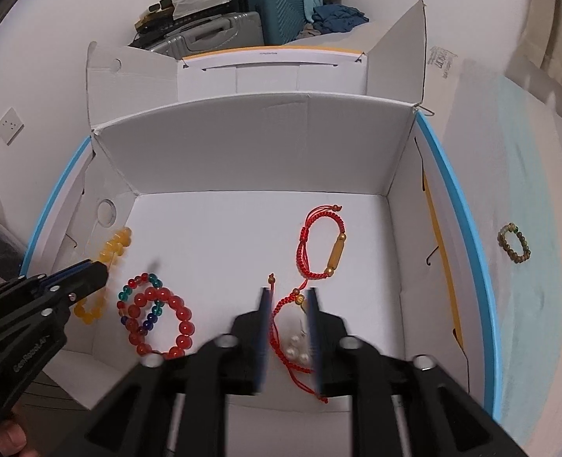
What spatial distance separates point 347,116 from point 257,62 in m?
0.270

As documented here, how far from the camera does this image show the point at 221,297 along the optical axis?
21.3 centimetres

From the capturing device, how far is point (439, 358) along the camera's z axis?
0.370 ft

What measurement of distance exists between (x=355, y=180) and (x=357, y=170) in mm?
14

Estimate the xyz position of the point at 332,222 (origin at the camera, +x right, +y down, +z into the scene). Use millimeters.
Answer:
(52, -7, 244)

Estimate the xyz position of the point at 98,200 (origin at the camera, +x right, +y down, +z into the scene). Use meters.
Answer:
(-0.214, -0.034, 0.221)

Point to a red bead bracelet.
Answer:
(168,326)

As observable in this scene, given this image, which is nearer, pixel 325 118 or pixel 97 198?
pixel 325 118

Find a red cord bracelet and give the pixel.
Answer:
[281, 326]

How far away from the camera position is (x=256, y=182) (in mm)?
263

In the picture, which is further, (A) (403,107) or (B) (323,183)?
(B) (323,183)

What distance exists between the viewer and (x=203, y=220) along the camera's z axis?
26.0 cm

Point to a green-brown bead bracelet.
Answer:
[515,243]

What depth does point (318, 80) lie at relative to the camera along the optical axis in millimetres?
352

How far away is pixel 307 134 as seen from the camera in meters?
0.204

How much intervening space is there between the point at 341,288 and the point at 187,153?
203 mm

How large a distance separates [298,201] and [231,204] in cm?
7.4

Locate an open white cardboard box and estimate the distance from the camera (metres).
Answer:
[254,154], 0.229 metres

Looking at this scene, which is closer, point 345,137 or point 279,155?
point 345,137

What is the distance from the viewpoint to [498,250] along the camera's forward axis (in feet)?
0.668

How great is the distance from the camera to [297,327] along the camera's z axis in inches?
7.57
